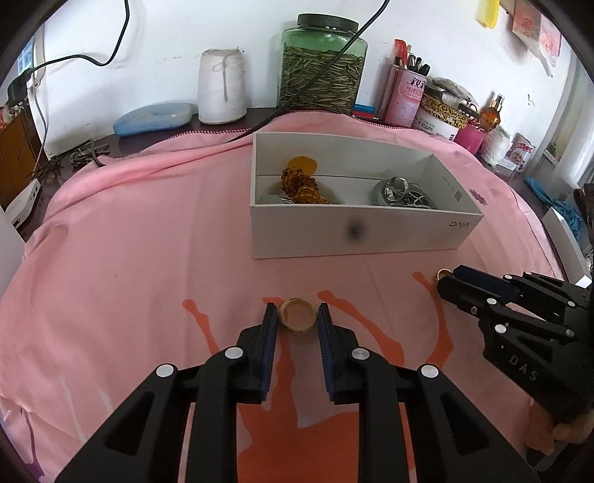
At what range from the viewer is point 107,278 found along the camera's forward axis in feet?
0.411

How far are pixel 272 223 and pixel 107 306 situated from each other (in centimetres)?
13.0

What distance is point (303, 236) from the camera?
0.138 meters

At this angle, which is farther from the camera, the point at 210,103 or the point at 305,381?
the point at 210,103

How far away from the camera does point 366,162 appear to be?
203mm

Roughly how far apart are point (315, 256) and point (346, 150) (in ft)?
0.352

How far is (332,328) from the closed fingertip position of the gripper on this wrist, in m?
0.038

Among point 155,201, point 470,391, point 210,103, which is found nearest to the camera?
point 470,391

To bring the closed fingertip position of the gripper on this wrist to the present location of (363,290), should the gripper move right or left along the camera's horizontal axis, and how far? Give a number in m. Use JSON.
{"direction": "right", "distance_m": 0.044}

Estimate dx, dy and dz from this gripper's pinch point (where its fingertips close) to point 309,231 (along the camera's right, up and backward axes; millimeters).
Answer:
(7, 47, -5)

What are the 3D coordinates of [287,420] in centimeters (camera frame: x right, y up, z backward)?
(-0.5, -8.6, -9.5)

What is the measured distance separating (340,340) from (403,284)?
8.7cm

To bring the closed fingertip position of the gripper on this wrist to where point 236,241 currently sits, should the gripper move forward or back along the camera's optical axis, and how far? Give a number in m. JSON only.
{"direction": "forward", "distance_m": 0.026}

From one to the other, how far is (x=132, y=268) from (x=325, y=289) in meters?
0.138

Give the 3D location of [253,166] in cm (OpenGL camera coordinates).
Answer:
(-2.9, 5.6, -13.7)

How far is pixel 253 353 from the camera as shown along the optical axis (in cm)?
7.9

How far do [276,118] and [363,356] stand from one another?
0.256 metres

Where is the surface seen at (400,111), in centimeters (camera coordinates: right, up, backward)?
(17.7, 24.4, -31.0)

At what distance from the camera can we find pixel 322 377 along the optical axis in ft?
0.364

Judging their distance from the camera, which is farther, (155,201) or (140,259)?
(155,201)

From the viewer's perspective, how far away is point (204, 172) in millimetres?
199

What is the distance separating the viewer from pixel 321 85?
24.9 cm

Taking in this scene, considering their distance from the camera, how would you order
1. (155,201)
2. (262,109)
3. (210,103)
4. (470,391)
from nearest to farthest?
(470,391)
(155,201)
(210,103)
(262,109)

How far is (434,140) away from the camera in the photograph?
30.3 centimetres

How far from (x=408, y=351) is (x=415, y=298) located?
0.132 feet

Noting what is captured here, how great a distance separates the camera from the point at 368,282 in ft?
0.491

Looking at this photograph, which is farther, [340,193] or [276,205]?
[340,193]
